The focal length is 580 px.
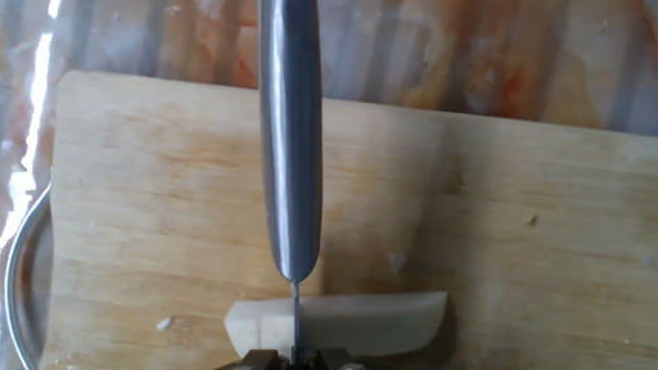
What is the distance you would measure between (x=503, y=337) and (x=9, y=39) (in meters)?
0.298

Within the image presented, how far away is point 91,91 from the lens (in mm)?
290

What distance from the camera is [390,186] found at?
0.281 meters

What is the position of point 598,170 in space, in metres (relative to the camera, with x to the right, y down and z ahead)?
(0.123, -0.007, 0.272)

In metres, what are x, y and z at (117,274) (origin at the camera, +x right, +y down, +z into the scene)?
(-0.109, 0.046, 0.295)

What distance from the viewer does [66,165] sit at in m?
0.293

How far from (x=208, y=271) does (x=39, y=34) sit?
0.157m

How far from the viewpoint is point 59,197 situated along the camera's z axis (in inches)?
11.60

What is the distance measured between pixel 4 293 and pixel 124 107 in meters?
0.129

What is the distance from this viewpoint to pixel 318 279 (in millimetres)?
286

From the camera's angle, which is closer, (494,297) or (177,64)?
(494,297)

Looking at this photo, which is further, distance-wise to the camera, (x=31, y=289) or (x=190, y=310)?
(x=31, y=289)

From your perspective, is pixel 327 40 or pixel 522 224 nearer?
pixel 522 224

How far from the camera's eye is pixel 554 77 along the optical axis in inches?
11.35

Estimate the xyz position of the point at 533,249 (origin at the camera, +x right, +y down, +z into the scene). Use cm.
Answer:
(9.6, 3.1, 27.6)

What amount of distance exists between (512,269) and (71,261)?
0.724ft

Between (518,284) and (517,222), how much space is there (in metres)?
0.029

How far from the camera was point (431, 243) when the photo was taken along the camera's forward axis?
280 mm

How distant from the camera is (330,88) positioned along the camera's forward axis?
0.297m

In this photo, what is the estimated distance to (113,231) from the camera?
29.3 cm

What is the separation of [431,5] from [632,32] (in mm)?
96
